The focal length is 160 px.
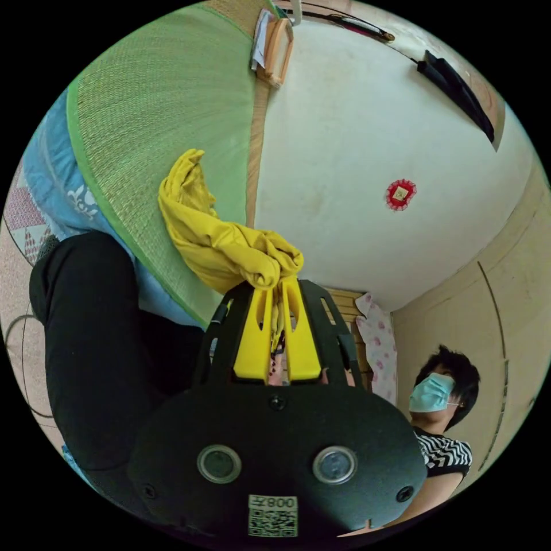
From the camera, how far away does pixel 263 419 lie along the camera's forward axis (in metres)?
0.042

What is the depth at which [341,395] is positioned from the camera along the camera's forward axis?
4.8 cm

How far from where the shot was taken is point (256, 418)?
0.042 metres
